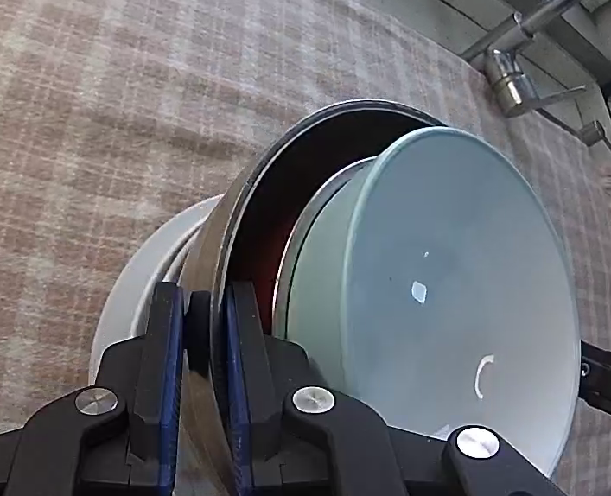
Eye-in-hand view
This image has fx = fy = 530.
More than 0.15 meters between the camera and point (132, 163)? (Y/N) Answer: Y
